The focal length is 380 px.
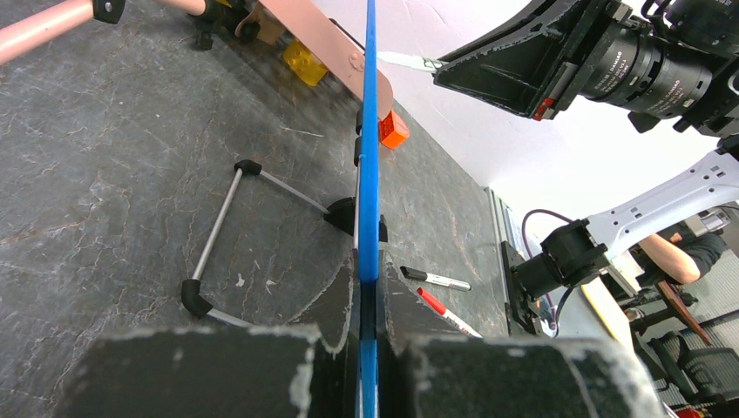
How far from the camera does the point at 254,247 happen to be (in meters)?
0.30

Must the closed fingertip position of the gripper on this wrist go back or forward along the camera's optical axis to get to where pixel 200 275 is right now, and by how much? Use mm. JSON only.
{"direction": "forward", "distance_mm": 101}

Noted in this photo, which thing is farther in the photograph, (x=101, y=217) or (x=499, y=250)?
(x=499, y=250)

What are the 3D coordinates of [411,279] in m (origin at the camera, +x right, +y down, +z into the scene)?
(0.040, 0.078, 0.427)

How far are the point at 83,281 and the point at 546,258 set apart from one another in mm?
600

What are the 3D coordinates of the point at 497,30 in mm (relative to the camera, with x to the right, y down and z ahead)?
(95, -143, 296)

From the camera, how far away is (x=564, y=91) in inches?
11.13

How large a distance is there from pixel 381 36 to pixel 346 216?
518mm

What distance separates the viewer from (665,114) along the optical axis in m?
0.31

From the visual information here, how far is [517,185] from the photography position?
0.90 m

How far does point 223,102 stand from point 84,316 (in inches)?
9.58

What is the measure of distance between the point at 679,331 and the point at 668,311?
146mm

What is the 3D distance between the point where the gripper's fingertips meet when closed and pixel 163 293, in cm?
15.3

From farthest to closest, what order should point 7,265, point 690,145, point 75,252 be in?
point 690,145 > point 75,252 > point 7,265

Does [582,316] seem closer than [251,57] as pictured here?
No

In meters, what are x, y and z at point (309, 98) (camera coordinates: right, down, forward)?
(-0.089, -0.151, 0.508)

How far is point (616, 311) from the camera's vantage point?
3.403 ft

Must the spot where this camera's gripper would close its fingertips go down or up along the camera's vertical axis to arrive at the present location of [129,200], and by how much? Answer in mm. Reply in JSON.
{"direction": "up", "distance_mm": 25}

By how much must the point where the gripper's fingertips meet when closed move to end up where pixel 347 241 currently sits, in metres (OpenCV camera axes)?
(-0.027, 0.013, 0.238)

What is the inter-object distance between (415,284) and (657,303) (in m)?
3.11

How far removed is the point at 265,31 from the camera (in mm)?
487

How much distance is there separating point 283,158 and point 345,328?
338 mm

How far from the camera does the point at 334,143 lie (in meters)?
0.49

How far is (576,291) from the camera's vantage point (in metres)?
0.92

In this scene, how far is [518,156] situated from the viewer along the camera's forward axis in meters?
0.85

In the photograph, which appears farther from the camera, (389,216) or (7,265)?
(389,216)

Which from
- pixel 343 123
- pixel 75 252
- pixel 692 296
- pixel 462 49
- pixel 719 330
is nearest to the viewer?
pixel 75 252
